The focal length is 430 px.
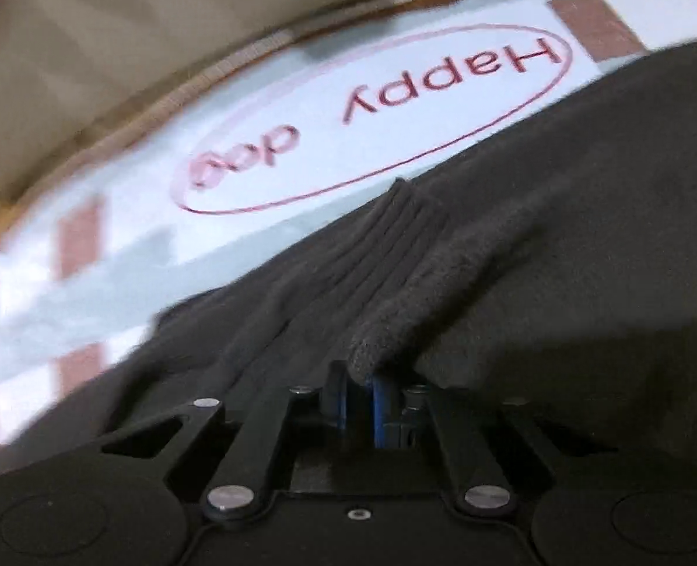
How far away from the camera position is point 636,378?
0.12 m

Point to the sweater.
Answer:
[395, 301]

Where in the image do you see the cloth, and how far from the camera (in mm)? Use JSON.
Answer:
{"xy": [326, 297], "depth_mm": 163}

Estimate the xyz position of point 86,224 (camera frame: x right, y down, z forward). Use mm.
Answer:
(-197, -43, 284)

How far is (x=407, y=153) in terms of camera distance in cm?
19.9

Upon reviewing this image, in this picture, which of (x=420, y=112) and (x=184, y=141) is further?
(x=184, y=141)

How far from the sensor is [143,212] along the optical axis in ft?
0.86

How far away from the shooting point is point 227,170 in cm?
23.9

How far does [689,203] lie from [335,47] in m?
0.20

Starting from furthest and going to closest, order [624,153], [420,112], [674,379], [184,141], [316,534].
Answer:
[184,141] → [420,112] → [624,153] → [674,379] → [316,534]

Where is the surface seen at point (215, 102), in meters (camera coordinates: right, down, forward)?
(-0.087, -0.117, 0.258)

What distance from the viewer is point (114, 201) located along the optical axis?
0.905ft

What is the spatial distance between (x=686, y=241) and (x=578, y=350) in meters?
0.06

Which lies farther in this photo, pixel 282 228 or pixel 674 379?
pixel 282 228

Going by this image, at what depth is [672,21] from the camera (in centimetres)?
16.0

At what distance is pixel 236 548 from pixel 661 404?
137 mm

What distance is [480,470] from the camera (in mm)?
65

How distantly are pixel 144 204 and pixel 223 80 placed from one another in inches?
3.82

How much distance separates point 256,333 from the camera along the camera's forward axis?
6.45 inches
